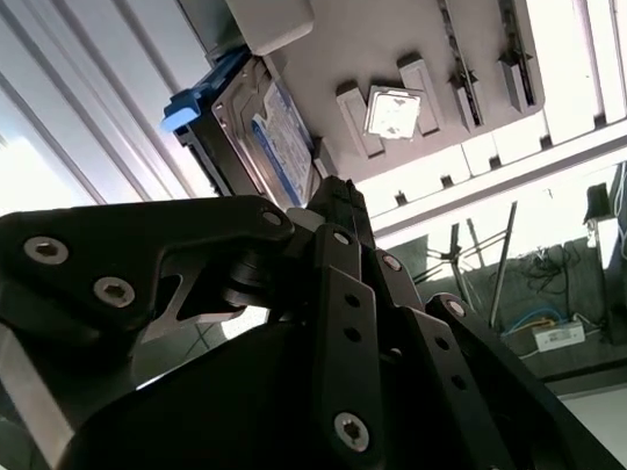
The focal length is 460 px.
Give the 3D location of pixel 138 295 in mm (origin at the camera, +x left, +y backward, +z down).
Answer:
(29, -76, 10)

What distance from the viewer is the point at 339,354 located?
3.03 inches

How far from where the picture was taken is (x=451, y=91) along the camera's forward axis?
13.04 inches

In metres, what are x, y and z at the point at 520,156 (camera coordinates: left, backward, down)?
(-0.165, -0.365, -0.063)

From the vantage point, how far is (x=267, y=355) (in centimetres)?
8.1

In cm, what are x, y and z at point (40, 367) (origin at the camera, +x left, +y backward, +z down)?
(4.2, -6.9, 2.0)

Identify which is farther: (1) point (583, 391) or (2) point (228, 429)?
(1) point (583, 391)

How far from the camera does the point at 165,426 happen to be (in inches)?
2.41

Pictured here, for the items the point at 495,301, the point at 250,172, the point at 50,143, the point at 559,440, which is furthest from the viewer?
the point at 495,301

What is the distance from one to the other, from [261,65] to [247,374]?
0.831ft

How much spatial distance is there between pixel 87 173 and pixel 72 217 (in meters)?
0.345

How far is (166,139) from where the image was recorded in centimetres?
37.2

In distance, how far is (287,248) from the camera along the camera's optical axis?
0.375ft

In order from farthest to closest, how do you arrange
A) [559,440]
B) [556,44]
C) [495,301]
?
[495,301] → [556,44] → [559,440]

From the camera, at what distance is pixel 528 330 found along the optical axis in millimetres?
1551

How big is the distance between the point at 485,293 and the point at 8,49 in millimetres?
1422

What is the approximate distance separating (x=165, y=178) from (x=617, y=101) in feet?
1.175

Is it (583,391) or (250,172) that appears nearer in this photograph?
(250,172)

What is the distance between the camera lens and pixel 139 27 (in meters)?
0.327

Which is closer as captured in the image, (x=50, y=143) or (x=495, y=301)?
(x=50, y=143)

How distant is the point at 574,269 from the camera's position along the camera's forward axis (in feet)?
4.672

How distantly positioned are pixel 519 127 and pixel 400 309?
30.4cm

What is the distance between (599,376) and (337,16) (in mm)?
1792
